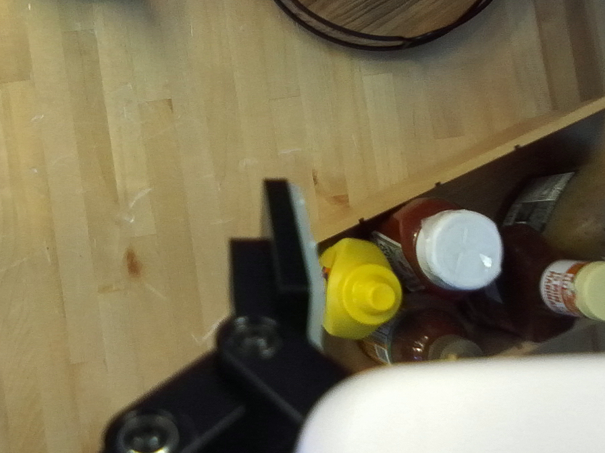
(1) does pixel (431,15) sit further than 30 centimeters away from the lens
(yes/no)
Solution: yes
(2) How far into the scene is pixel (589,138), counting from the camera in centimetres?
Solution: That's 56.9 centimeters.
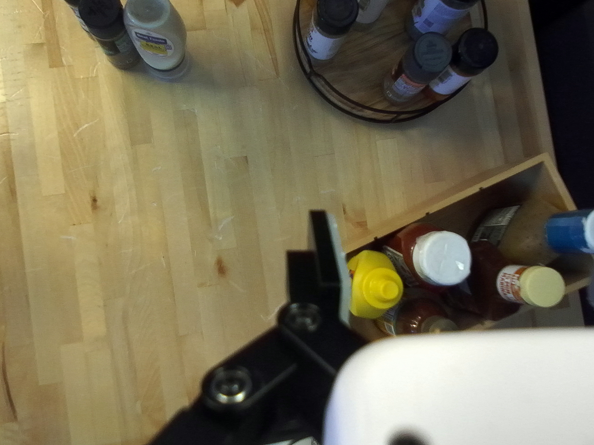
(3) does pixel (528,263) sit further than 37 centimeters away from the lens
(yes/no)
Solution: yes
(4) How far into the scene is the pale squeeze bottle at (154,37), counting from the camera in centimetres?
Solution: That's 48.3 centimeters.
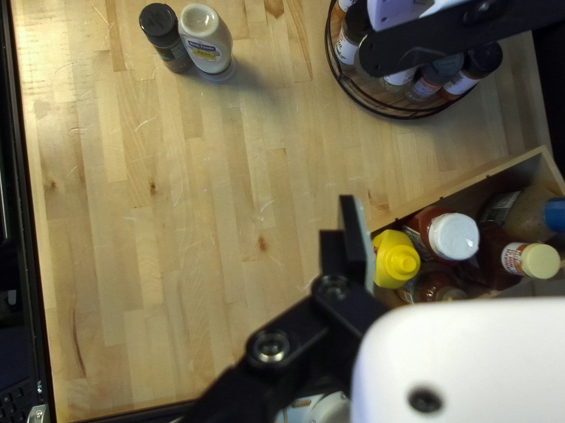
(5) does pixel (131,106) sit further than 200 centimeters away from the lens
(yes/no)
Solution: no
(6) How far into the scene is pixel (560,372), counting from the camera in centimetres?
Solution: That's 6.9 centimeters.
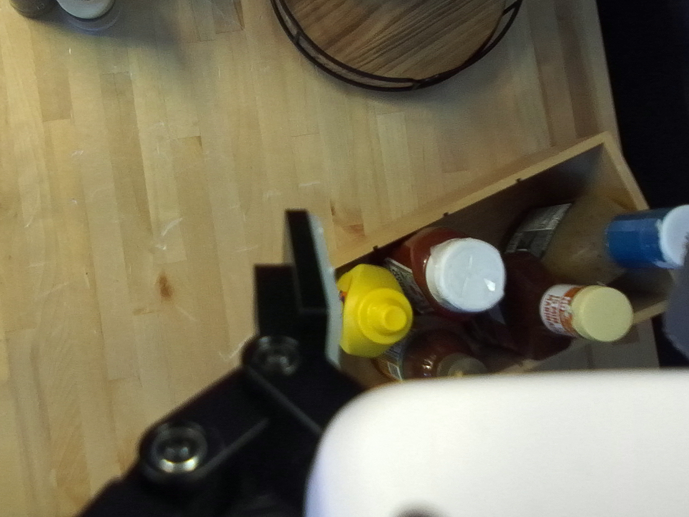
(7) does pixel (533,92) sit further than 30 centimeters away from the lens
(yes/no)
Solution: yes
(8) How far into the scene is pixel (580,247), counting from the camera in centimetres?
Solution: That's 51.0 centimeters.
